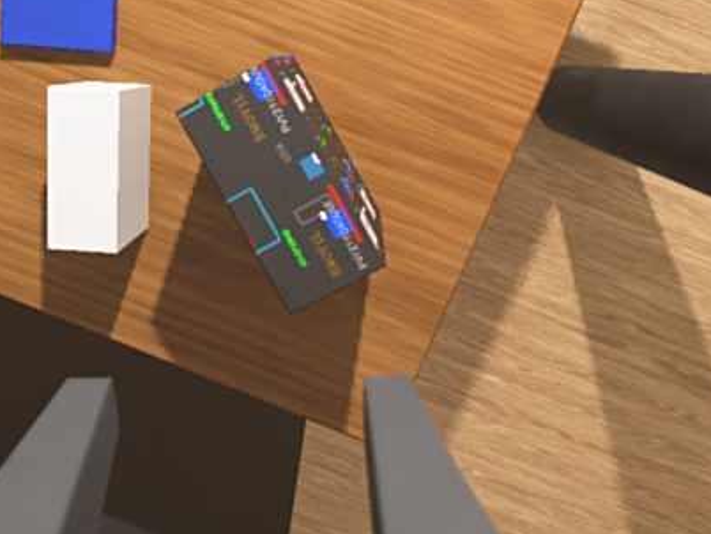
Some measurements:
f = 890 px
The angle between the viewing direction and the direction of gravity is 14°.
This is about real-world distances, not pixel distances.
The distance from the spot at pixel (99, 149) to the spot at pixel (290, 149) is 11.4 cm.
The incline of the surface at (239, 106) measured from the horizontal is 0°.
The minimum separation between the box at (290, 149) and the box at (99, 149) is 4.0 cm.
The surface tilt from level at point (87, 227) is 0°.
